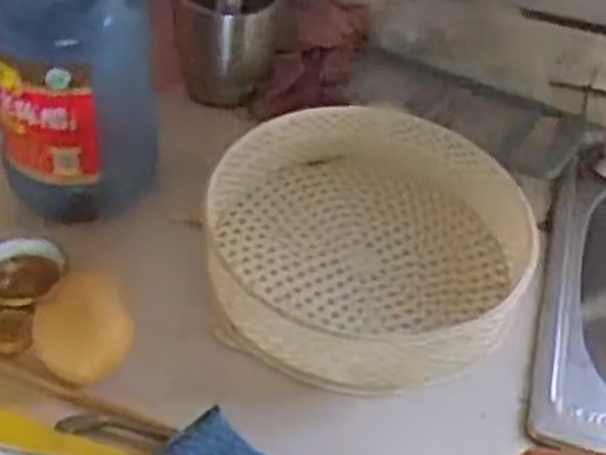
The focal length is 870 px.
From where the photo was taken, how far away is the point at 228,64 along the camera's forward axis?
0.819 metres

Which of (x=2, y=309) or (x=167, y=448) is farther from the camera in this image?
(x=2, y=309)

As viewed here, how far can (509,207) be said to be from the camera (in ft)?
2.256

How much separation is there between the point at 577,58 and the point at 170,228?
1.579ft

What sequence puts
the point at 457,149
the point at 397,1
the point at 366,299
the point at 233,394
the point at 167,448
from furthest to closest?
the point at 397,1, the point at 457,149, the point at 366,299, the point at 233,394, the point at 167,448

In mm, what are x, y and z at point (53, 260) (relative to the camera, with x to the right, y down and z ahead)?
(-186, 25, 649)

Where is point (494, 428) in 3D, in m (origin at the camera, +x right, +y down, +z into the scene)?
(0.127, 0.133, 0.576)

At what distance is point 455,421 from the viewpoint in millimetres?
574

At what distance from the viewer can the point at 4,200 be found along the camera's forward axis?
69.8 cm

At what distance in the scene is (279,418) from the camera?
568mm

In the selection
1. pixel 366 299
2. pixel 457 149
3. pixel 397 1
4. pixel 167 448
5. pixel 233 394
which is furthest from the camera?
pixel 397 1

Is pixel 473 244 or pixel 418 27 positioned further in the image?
pixel 418 27

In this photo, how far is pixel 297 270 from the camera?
667 mm

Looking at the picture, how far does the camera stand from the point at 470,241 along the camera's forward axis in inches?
27.89

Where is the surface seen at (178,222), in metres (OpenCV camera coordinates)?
(-0.103, -0.004, 0.719)

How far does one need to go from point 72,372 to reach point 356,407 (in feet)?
0.607

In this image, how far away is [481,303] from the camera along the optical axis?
0.660 metres

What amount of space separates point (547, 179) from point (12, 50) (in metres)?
0.455

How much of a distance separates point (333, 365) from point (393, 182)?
0.213 m

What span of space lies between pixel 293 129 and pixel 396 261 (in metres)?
0.141

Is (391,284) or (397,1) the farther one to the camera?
(397,1)

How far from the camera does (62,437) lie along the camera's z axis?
0.529 m

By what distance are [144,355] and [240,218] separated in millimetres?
144
